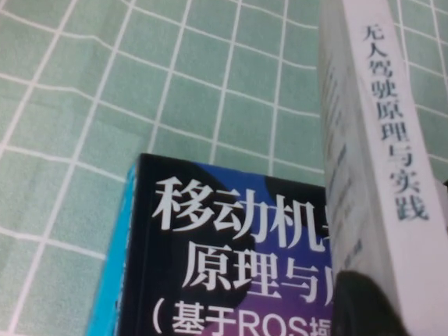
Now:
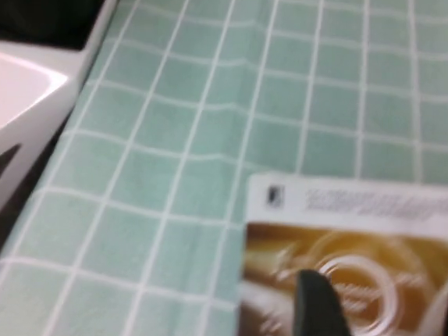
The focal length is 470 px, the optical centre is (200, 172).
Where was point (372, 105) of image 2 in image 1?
[244, 66]
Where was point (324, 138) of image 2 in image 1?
[193, 93]
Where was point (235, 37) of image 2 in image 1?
out of view
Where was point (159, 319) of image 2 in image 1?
out of view
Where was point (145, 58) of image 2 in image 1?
out of view
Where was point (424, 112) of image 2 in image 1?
[291, 80]
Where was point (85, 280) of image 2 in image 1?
out of view
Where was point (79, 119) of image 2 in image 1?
out of view
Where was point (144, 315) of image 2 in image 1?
out of view
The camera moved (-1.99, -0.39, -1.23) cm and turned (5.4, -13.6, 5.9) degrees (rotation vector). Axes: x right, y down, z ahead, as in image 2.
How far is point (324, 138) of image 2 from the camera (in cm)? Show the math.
In image 1: (193, 93)
Lens distortion: small
With the camera's turn undone = (193, 93) rotated by (-5.4, 13.6, -5.9) degrees = (300, 132)
Shift in x = 300 - 324 = -24 px
Pixels from centre = 300 - 200 = 100 px
Depth = (focal length * move right - pixels from centre * move ahead) / shift = (470 * (-1.99) - 100 * (-1.23)) / (-24) = (-935.3 - (-123)) / (-24) = -812.3 / (-24) = 33.8 cm
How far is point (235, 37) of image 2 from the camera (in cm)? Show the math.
In image 1: out of view, so can't triangulate
Depth by eye ~ 40.7 cm
